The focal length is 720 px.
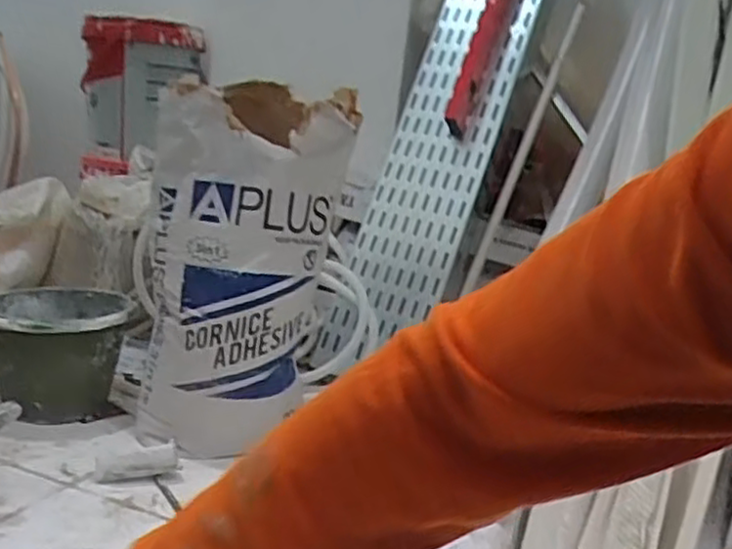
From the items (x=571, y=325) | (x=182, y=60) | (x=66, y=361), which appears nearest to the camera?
(x=571, y=325)

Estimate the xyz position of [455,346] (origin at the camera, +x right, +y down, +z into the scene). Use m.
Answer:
(0.043, 0.034, 0.343)

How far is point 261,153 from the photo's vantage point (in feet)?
2.98

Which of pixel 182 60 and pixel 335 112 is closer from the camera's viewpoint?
pixel 335 112

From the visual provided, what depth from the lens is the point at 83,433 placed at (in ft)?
3.38

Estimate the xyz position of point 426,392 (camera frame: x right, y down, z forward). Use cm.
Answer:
(3.0, 5.8, 35.2)

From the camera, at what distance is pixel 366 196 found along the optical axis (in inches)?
54.05

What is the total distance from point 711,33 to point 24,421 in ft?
3.79

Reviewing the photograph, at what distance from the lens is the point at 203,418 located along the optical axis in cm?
98.4

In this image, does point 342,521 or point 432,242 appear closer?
point 342,521

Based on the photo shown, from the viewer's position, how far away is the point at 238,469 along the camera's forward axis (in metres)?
0.39

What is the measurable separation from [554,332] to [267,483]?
0.17 m

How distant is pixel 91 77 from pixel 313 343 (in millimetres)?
848

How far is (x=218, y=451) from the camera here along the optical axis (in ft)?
3.34

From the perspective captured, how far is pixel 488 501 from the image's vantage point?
0.36m

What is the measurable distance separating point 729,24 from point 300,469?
3.333ft

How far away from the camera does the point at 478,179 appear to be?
133.5cm

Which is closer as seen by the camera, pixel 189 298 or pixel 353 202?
pixel 189 298

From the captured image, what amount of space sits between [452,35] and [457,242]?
0.45 meters

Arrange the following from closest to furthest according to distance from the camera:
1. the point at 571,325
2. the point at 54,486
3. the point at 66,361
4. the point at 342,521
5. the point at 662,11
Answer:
1. the point at 571,325
2. the point at 342,521
3. the point at 54,486
4. the point at 66,361
5. the point at 662,11

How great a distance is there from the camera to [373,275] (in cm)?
130.2

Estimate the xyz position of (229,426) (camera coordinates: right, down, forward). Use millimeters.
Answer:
(-192, 214, 997)

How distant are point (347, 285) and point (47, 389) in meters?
0.53
